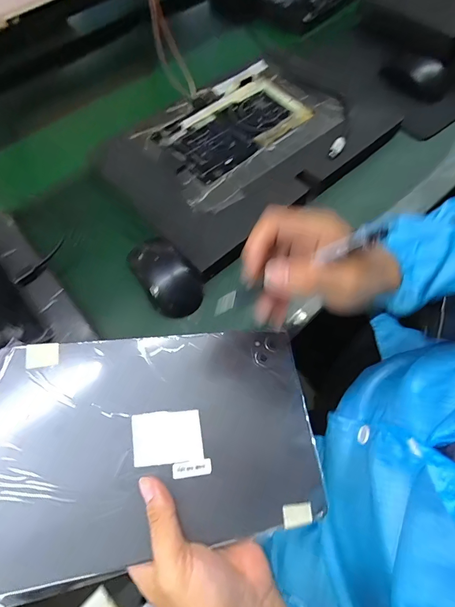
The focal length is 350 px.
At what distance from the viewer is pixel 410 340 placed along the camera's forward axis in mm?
491

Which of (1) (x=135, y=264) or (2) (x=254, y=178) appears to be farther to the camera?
(2) (x=254, y=178)

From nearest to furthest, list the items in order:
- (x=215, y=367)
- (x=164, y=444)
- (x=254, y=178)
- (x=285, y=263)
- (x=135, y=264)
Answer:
1. (x=285, y=263)
2. (x=164, y=444)
3. (x=215, y=367)
4. (x=135, y=264)
5. (x=254, y=178)

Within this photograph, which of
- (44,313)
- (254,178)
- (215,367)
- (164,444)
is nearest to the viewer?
(164,444)

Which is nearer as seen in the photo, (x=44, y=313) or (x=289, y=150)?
(x=44, y=313)

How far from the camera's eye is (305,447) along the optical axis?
12.26 inches

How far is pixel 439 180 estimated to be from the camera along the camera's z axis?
0.493 metres

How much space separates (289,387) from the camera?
32.6 cm

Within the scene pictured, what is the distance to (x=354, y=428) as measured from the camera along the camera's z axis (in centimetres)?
38.2

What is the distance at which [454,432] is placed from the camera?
25.3cm

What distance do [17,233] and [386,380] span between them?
47.7 cm

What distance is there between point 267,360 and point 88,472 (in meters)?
0.175

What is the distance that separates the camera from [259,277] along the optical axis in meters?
0.264

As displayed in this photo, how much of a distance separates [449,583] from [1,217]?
0.543 metres

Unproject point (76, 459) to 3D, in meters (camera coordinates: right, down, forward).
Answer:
(-0.114, 0.117, 0.263)

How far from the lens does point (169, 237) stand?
0.421 metres

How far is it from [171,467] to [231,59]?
3.243 feet

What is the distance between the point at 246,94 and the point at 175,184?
217 mm

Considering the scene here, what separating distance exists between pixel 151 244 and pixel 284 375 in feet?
0.725

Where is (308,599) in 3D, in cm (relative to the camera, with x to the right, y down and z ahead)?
(9.3, 34.0, 40.0)

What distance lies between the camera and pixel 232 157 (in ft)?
1.564

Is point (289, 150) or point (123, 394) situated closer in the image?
point (123, 394)

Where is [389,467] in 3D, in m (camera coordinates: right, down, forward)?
(0.145, 0.146, 0.312)
